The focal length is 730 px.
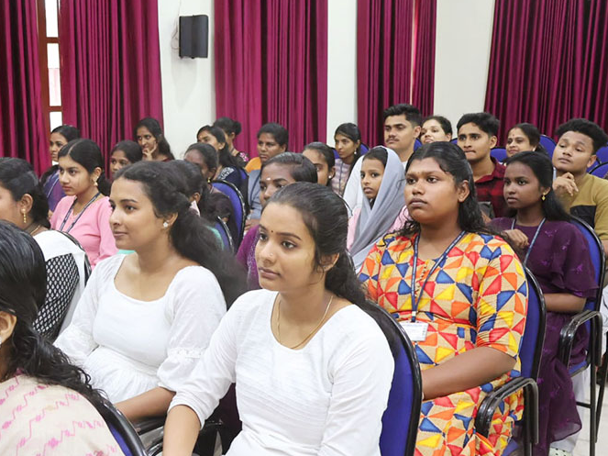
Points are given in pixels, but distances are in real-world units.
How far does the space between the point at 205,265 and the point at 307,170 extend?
1025 mm

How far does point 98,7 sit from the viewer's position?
5.51m

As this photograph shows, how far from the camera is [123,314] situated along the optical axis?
1.93 meters

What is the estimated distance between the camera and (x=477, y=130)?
399 centimetres

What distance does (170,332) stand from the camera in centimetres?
188

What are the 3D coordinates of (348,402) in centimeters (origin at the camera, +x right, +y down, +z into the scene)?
(9, 34, 146)

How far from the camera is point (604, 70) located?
26.6 feet

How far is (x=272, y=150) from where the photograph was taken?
17.7ft

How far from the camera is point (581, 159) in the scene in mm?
3595

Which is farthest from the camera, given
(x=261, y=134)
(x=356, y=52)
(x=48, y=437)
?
(x=356, y=52)

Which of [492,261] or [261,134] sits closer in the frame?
[492,261]

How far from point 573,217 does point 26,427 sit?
217 centimetres

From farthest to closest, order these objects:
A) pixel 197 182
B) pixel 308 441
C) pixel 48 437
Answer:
pixel 197 182
pixel 308 441
pixel 48 437

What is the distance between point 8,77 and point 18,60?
0.54 feet

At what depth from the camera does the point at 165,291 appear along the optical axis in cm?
193

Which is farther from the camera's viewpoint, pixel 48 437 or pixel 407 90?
pixel 407 90

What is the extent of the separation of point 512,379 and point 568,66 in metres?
7.05

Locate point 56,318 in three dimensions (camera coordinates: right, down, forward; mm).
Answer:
(-749, 275, 2172)

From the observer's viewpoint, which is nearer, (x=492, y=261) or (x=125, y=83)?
(x=492, y=261)

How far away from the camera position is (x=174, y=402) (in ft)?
5.54

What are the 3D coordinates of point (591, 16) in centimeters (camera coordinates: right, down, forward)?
(304, -225, 803)

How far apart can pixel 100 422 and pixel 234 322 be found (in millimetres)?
609

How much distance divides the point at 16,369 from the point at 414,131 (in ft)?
12.8
